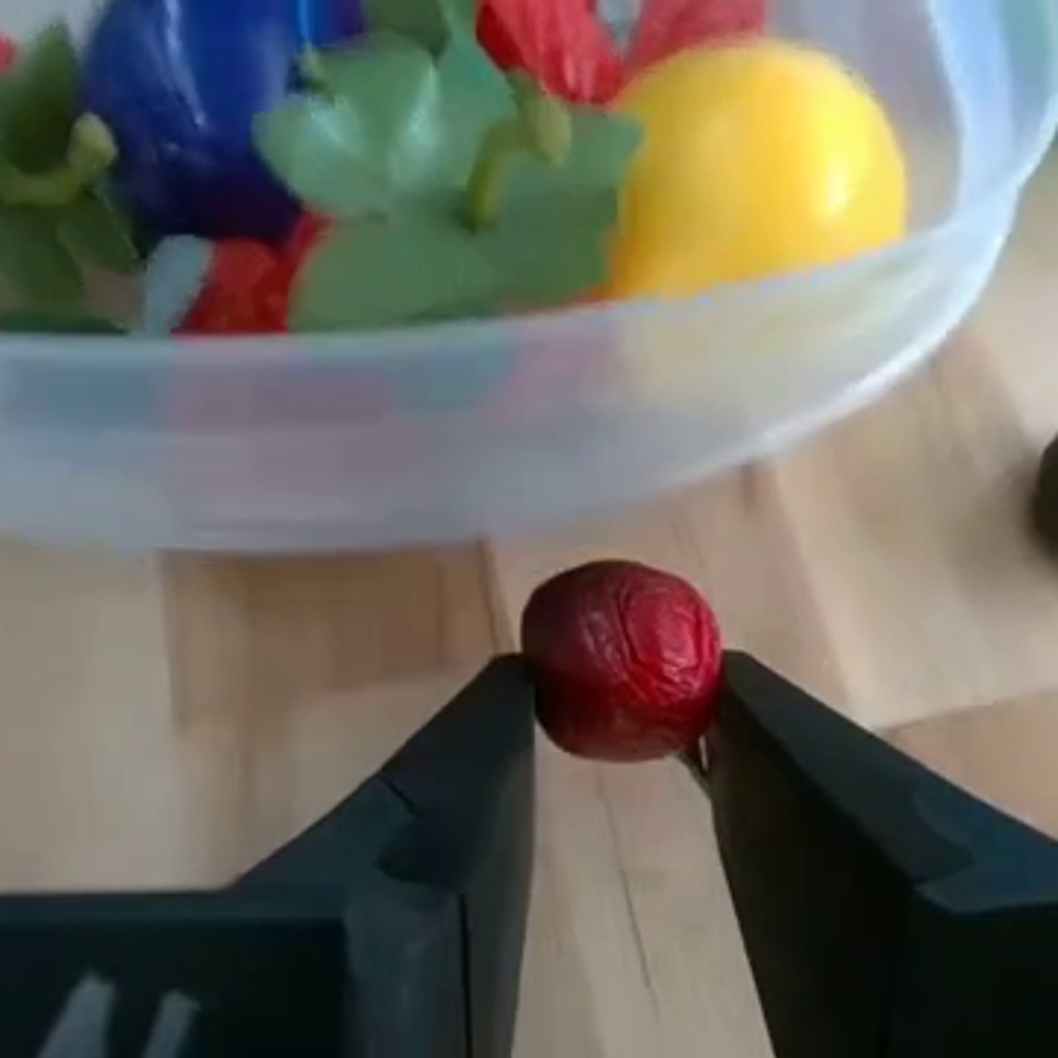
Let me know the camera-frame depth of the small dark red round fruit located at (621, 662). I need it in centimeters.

About 9.9 centimeters from the camera.

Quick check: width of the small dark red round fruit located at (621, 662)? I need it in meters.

0.021 meters or so.

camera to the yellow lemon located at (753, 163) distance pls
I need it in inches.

4.2 inches, roughly.

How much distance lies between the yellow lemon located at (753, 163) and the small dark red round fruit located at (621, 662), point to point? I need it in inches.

It's about 2.3 inches.

